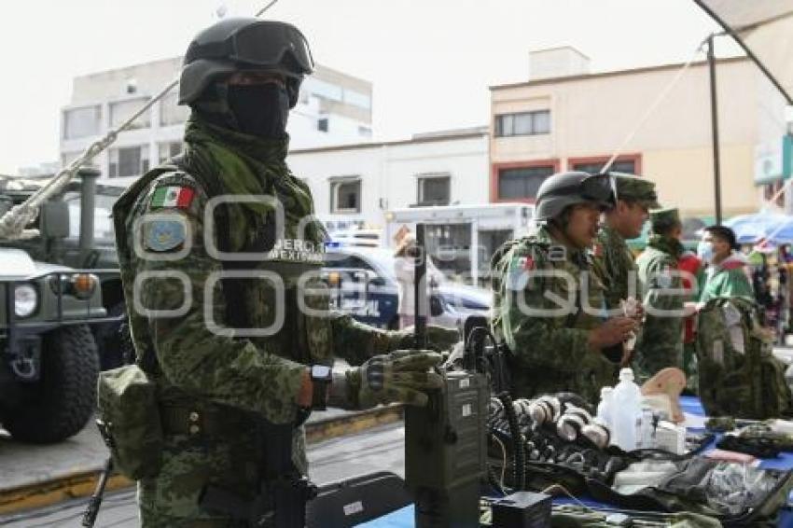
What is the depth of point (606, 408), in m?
2.785
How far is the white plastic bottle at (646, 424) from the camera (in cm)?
276.6
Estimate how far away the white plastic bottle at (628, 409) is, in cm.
273.4
